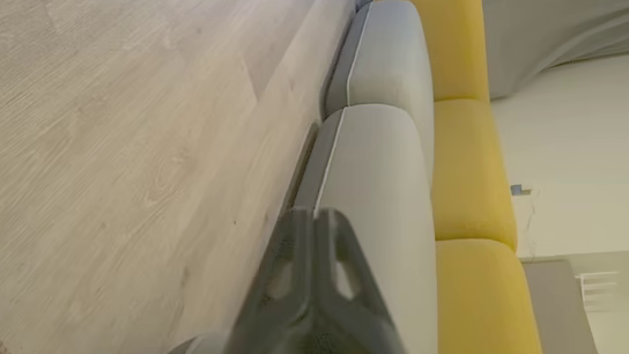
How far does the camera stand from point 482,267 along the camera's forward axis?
1987mm

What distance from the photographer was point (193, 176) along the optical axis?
1.089 m

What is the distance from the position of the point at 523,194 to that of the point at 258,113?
1.756 metres

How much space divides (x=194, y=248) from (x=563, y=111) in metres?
2.892

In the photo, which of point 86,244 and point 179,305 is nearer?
point 86,244

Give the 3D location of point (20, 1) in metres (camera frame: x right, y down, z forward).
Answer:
(-0.364, -0.217, 0.693)

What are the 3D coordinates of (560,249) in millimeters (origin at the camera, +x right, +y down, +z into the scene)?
(1052, 310, 2410)

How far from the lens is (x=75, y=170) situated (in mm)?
768

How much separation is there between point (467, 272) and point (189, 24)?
1.325 metres

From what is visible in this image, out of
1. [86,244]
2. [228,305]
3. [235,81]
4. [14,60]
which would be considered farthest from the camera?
[235,81]

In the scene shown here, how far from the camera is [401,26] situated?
249.5 cm

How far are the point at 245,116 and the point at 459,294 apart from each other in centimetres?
100.2

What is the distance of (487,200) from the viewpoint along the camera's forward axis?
225.1 cm

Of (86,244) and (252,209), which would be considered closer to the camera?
(86,244)

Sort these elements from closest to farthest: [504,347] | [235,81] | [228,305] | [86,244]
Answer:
[86,244] → [228,305] → [235,81] → [504,347]

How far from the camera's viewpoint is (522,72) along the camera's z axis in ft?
11.926

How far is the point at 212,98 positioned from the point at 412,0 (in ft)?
6.706

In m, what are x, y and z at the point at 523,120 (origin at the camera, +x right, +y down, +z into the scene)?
(1.242, -0.338, 3.339)

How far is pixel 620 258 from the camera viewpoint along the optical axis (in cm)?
234.3

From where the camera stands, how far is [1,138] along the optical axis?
64.8 centimetres

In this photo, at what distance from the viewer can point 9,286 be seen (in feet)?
2.099

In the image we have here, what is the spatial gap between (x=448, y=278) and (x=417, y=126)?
0.545m

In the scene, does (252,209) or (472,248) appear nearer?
(252,209)
